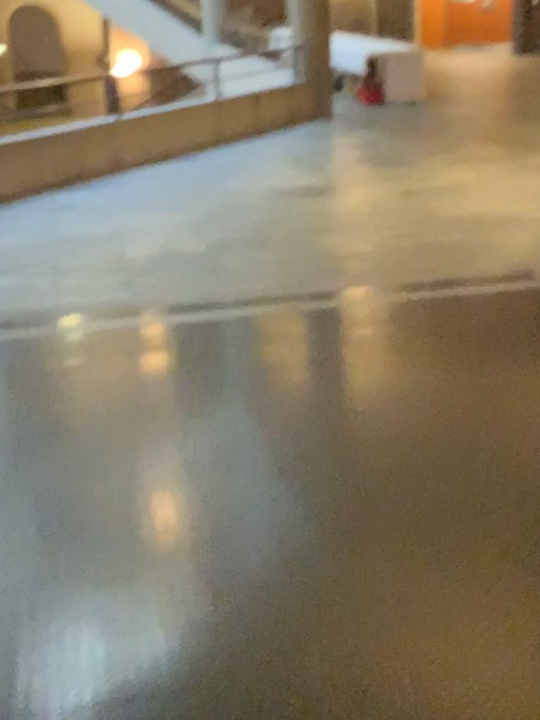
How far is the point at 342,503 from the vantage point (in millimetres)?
3543

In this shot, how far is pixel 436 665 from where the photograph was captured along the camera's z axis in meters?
2.62

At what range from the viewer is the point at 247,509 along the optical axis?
3565 millimetres

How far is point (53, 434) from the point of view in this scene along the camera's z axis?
429cm

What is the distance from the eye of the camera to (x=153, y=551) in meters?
3.32

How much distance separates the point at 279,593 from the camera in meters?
3.02

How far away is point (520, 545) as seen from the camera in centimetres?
318

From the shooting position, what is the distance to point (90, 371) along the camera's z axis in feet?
16.1
